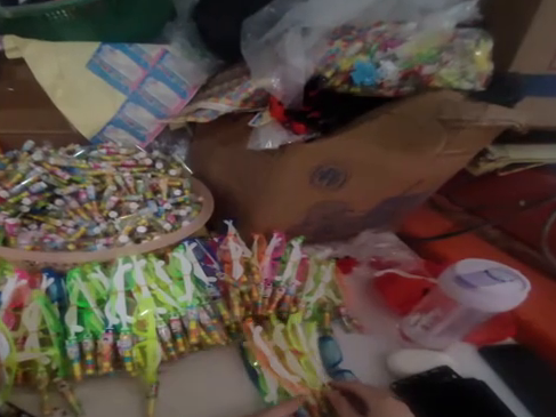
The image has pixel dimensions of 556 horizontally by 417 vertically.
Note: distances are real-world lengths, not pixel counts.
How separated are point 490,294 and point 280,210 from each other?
1.000 ft

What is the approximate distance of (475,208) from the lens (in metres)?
1.015

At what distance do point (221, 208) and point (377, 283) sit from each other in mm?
327

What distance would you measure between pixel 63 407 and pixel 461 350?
531 millimetres

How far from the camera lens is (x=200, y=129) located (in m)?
0.735

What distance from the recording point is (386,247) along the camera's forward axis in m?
0.690

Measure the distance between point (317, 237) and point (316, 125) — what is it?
0.788 ft

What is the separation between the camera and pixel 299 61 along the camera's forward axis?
548mm

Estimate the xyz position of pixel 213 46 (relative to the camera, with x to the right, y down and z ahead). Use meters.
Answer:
(-0.117, -0.344, 0.701)

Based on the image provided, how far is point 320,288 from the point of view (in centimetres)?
56.5

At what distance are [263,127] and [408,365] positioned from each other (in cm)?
49.0

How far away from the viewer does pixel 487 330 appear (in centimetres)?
54.9

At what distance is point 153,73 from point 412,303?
24.87 inches

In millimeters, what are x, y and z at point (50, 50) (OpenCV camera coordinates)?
(-343, -305, 581)

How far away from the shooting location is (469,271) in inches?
17.38

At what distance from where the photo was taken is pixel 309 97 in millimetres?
610

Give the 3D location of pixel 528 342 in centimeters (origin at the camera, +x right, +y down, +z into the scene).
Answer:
(38.8, 28.1, 58.0)

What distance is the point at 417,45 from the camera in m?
0.538
